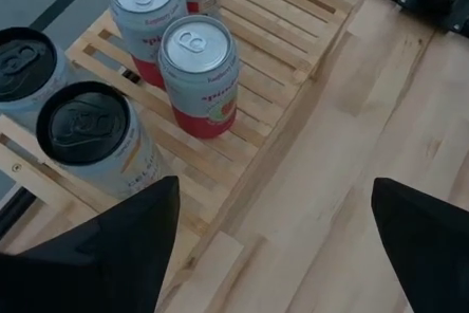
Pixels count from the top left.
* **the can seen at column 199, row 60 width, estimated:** 6 centimetres
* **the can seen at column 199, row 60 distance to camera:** 26 centimetres
